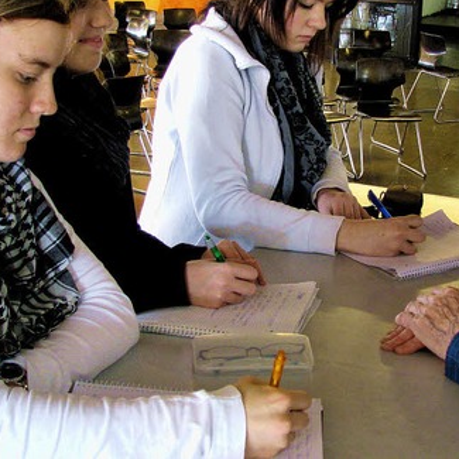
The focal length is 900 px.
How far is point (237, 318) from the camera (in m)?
1.733
